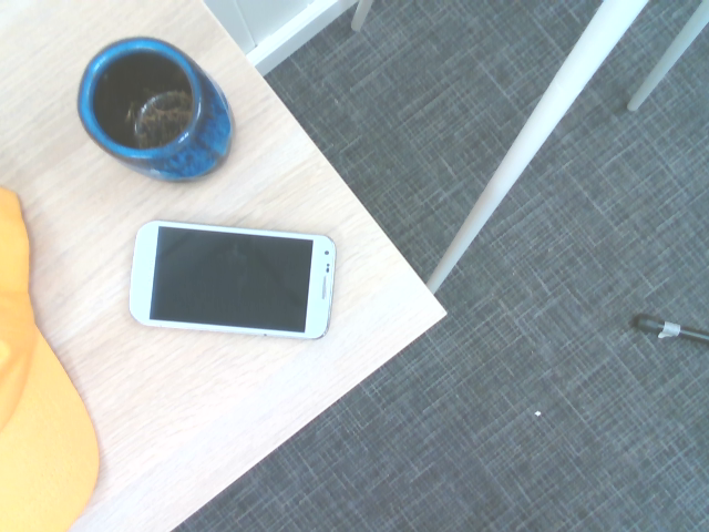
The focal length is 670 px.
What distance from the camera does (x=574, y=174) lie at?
1195mm

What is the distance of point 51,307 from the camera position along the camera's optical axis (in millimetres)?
453

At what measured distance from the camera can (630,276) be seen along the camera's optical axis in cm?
118.9

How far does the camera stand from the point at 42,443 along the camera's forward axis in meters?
0.438

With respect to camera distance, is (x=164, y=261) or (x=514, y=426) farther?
(x=514, y=426)

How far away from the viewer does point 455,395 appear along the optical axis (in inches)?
46.56

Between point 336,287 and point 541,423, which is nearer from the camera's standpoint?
point 336,287

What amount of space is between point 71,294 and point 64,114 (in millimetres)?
122

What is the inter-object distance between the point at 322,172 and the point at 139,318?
15.6 cm

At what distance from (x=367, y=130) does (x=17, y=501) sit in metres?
0.891

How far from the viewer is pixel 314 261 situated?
445mm

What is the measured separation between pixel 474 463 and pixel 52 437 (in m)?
0.872

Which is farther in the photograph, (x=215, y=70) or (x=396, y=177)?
(x=396, y=177)

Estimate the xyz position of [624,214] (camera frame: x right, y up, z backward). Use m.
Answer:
(0.477, 0.094, -1.194)

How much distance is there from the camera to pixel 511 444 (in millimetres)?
1177

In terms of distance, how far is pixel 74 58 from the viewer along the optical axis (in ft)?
1.515

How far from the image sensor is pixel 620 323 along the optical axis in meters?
1.185

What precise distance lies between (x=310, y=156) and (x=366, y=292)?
0.100 metres

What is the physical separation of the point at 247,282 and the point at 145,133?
0.386ft

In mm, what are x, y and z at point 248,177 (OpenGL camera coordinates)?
(-72, 61, -457)

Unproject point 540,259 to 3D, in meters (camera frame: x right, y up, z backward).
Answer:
(0.329, 0.014, -1.191)
